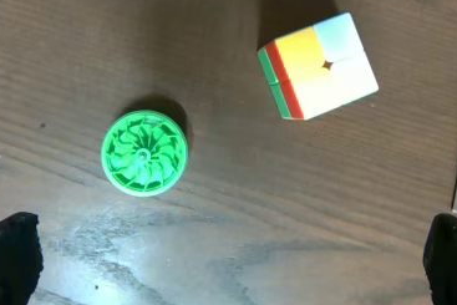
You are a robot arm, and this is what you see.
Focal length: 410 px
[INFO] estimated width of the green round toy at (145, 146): 5 centimetres
